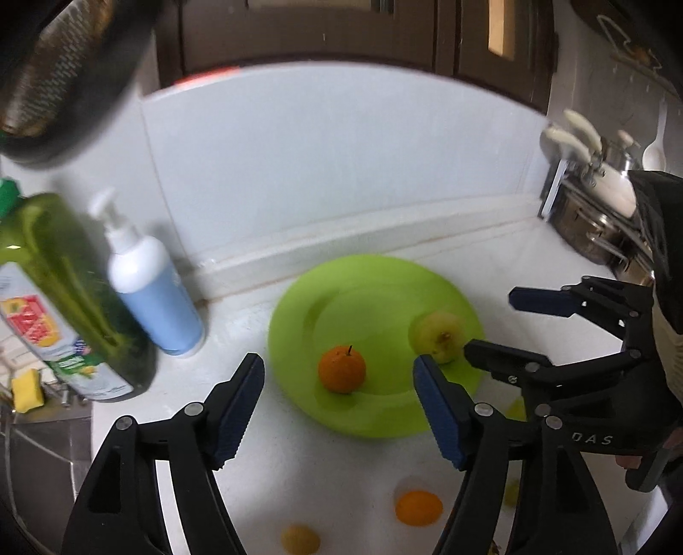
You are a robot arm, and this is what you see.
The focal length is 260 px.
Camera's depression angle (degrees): 43
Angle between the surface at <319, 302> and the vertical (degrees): 63
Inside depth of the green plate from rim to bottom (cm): 1.6
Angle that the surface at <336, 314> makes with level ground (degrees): 3
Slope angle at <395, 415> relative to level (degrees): 18
